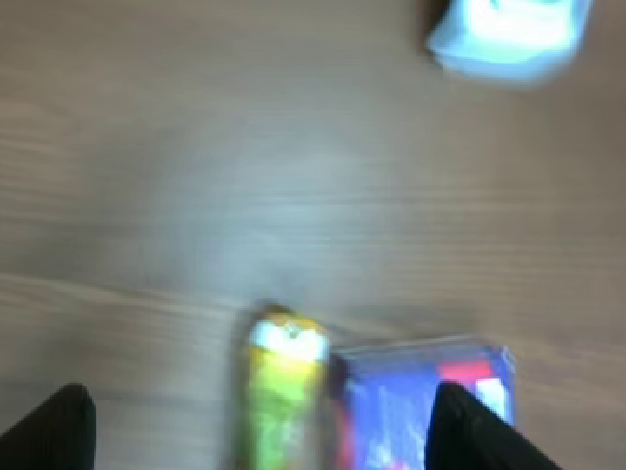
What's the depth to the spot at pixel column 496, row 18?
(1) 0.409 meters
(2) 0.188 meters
1

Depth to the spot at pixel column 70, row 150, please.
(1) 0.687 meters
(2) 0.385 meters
2

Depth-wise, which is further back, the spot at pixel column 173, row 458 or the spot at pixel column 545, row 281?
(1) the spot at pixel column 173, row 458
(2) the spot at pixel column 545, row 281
2

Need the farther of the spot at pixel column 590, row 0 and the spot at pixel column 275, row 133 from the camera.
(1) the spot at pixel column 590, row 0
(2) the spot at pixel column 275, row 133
1

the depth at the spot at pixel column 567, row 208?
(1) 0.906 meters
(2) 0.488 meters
2

